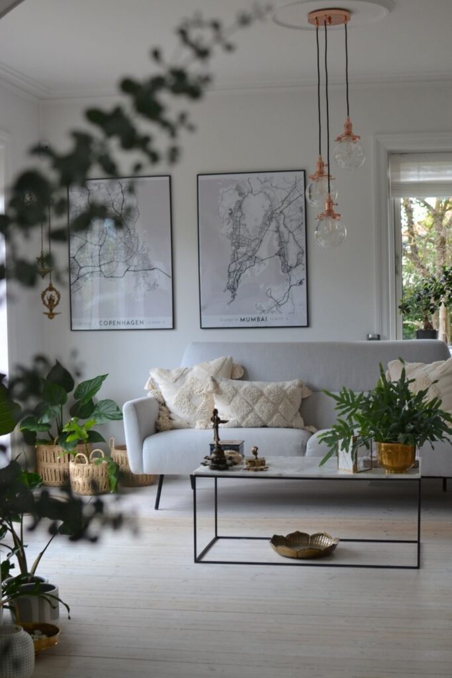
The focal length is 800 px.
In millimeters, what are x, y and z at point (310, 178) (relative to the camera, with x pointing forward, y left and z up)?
(4270, -451, 855)

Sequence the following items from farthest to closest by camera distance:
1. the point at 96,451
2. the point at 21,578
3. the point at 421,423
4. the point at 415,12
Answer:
the point at 96,451, the point at 415,12, the point at 421,423, the point at 21,578

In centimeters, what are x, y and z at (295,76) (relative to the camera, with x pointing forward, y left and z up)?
(571, -50, 187)

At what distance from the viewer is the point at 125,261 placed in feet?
19.6

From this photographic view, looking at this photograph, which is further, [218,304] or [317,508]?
[218,304]

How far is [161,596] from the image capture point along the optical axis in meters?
3.32

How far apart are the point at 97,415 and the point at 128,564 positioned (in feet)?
6.13

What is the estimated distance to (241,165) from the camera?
5.89m

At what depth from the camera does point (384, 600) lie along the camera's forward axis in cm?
322

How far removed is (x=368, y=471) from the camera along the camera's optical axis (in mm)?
3703

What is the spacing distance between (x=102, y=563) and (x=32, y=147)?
11.9 ft

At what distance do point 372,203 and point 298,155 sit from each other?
64 cm

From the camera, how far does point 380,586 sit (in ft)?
11.1

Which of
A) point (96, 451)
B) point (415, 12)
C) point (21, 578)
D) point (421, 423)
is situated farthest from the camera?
point (96, 451)

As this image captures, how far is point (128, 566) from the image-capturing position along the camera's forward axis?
375 cm

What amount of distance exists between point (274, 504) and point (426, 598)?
1.77 metres

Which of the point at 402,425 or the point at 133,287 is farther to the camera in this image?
the point at 133,287

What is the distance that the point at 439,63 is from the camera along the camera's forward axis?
546cm

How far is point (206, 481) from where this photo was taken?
554 cm

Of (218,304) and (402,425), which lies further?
(218,304)

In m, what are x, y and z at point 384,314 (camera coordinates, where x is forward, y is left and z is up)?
(5.79, -1.15, 0.18)

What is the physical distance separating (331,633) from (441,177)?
386cm

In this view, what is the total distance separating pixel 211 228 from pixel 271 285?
619mm
